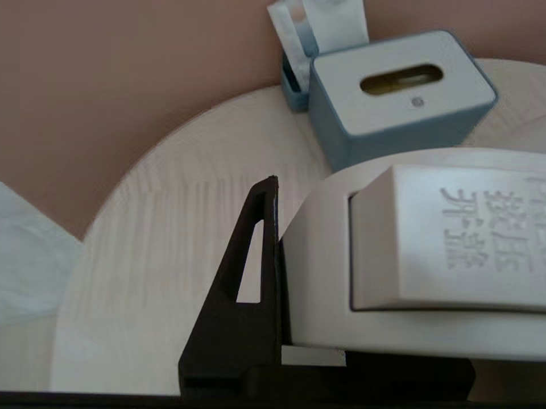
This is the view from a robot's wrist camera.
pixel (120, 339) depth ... 14.0 in
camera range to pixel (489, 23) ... 20.1 in
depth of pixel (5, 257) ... 48.9 in
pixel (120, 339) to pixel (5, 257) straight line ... 45.9 in
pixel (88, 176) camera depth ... 24.0 in
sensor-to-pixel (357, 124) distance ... 14.3 in
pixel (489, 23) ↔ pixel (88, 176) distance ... 25.4 in
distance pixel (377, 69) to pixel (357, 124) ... 3.3 in
